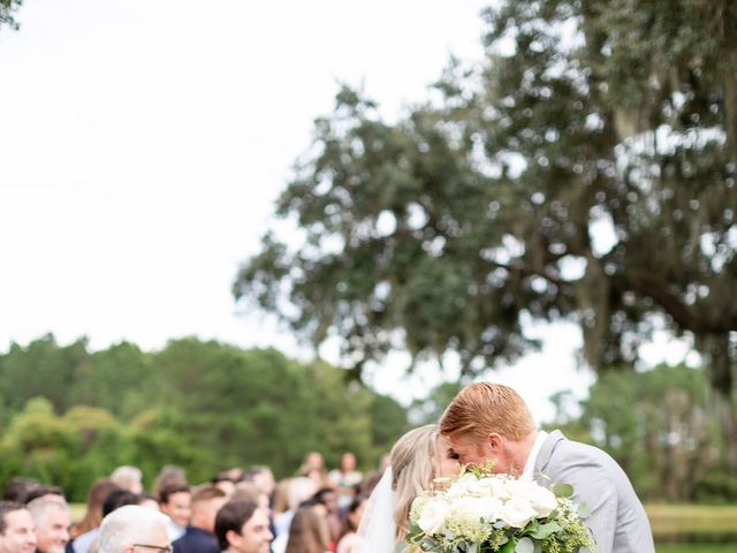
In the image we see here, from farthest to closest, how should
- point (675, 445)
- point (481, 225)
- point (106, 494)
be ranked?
point (675, 445) → point (481, 225) → point (106, 494)

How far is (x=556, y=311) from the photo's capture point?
64.3ft

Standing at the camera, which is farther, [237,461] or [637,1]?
[237,461]

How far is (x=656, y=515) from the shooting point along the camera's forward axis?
1628 inches

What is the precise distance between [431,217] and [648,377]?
4961 centimetres

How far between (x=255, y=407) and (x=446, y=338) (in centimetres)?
4735

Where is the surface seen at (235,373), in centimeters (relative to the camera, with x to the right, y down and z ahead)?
(-793, 580, 6431)

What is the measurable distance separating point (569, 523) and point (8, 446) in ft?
147

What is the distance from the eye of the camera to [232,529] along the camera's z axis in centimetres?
576

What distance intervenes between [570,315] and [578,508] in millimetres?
16145

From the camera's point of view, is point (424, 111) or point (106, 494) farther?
point (424, 111)

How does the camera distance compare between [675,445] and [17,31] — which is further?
[675,445]

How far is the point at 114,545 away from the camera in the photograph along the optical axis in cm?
475

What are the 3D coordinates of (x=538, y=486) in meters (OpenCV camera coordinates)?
(0.56, 0.70, 3.57)

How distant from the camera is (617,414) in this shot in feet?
203

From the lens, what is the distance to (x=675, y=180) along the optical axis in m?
15.7

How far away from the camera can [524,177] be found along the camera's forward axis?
57.0 ft

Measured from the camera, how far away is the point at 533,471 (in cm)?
387

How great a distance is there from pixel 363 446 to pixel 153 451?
49.7 feet

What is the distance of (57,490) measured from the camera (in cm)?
673

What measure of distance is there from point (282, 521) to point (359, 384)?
1207 centimetres

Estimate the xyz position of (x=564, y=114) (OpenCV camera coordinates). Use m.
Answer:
(2.88, -2.37, 15.79)

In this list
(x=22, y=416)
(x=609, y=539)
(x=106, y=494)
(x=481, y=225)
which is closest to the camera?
(x=609, y=539)
